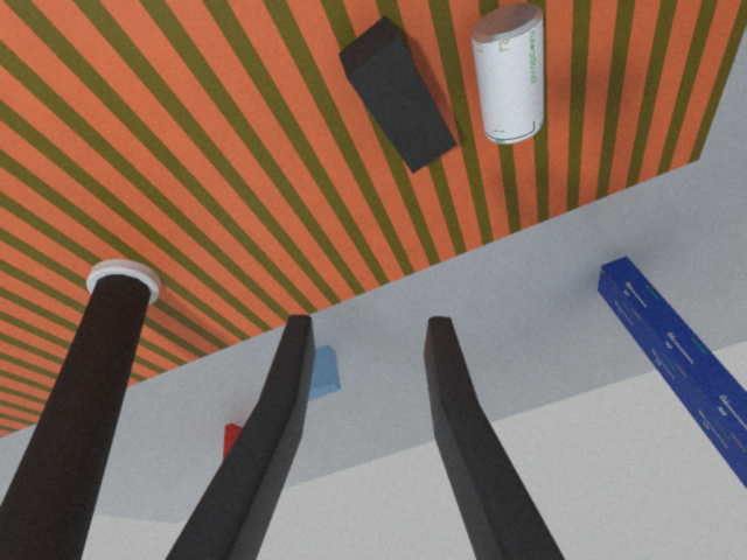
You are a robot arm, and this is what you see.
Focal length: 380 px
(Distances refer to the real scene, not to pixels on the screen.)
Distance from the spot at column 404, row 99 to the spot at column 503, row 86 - 10.5 cm
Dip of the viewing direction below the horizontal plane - 40 degrees
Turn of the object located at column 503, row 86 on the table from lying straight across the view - 70 degrees
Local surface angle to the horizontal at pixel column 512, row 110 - 19 degrees
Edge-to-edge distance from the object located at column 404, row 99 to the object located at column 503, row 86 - 4.3 cm
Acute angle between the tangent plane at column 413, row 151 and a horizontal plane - 0 degrees
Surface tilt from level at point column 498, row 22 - 90 degrees
